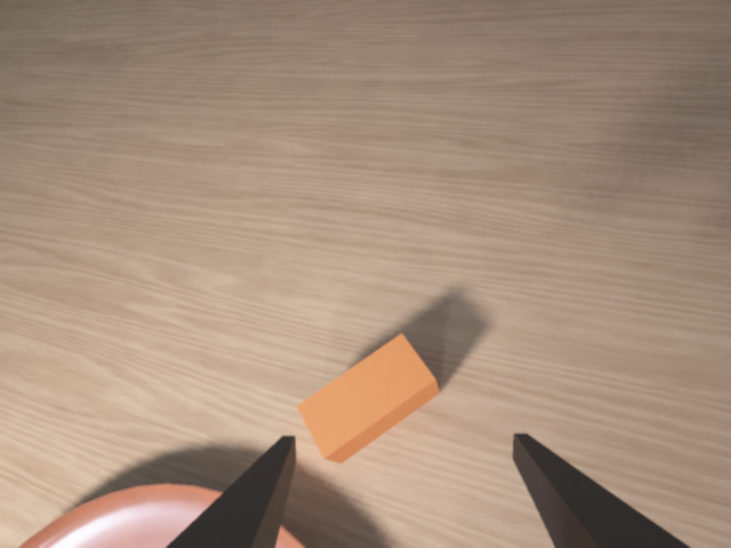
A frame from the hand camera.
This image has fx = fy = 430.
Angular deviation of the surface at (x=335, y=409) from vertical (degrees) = 90
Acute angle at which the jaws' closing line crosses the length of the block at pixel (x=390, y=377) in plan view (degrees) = 32
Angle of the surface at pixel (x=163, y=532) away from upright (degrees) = 74
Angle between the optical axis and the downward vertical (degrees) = 30
